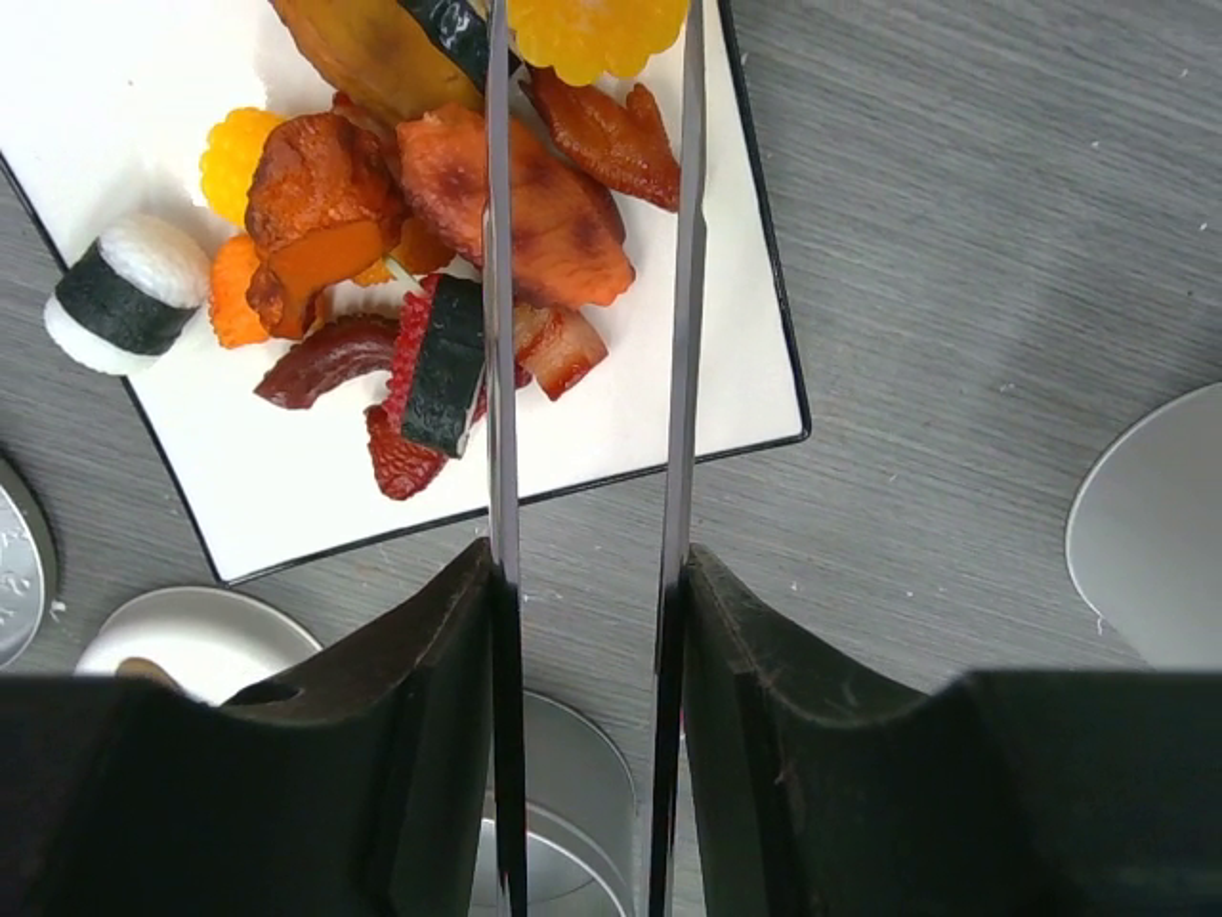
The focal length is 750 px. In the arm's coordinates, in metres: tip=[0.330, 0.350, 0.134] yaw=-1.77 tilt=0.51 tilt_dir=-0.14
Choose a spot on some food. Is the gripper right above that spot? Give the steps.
Food: pixel (121, 306)
Spot straight below the gripper: (606, 408)
Error right in the picture ≈ -0.136 m
Error up in the picture ≈ 0.038 m
Picture right, in the arm's axes = (cos(yaw), sin(yaw)) = (cos(-1.77), sin(-1.77)) = (-0.198, -0.980)
Picture up, in the arm's axes = (-sin(yaw), cos(yaw)) = (0.980, -0.198)
Move = error right · picture right + error up · picture up = -0.136 · (-0.198, -0.980) + 0.038 · (0.980, -0.198) = (0.064, 0.126) m
Goal = tip + move = (0.330, 0.350) + (0.064, 0.126) = (0.394, 0.476) m
Distance to move = √(0.064² + 0.126²) = 0.141 m
Lined up (within 0.02 m)? 0.141 ≥ 0.02, so no
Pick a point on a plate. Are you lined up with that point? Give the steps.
Plate: pixel (1142, 533)
Spot straight below the gripper: (606, 408)
Error right in the picture ≈ 0.175 m
Error up in the picture ≈ -0.037 m
Picture right, in the arm's axes = (cos(yaw), sin(yaw)) = (cos(-1.77), sin(-1.77)) = (-0.198, -0.980)
Picture up, in the arm's axes = (-sin(yaw), cos(yaw)) = (0.980, -0.198)
Move = error right · picture right + error up · picture up = 0.175 · (-0.198, -0.980) + (-0.037) · (0.980, -0.198) = (-0.071, -0.164) m
Goal = tip + move = (0.330, 0.350) + (-0.071, -0.164) = (0.259, 0.186) m
Distance to move = √((-0.071)² + (-0.164)²) = 0.179 m
Lined up (within 0.02 m)? 0.179 ≥ 0.02, so no
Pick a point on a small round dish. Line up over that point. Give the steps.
Small round dish: pixel (218, 640)
Spot straight below the gripper: (606, 408)
Error right in the picture ≈ -0.148 m
Error up in the picture ≈ -0.093 m
Picture right, in the arm's axes = (cos(yaw), sin(yaw)) = (cos(-1.77), sin(-1.77)) = (-0.198, -0.980)
Picture up, in the arm's axes = (-sin(yaw), cos(yaw)) = (0.980, -0.198)
Move = error right · picture right + error up · picture up = -0.148 · (-0.198, -0.980) + (-0.093) · (0.980, -0.198) = (-0.062, 0.163) m
Goal = tip + move = (0.330, 0.350) + (-0.062, 0.163) = (0.268, 0.513) m
Distance to move = √((-0.062)² + 0.163²) = 0.174 m
Lined up already (within 0.02 m)? 0.174 ≥ 0.02, so no
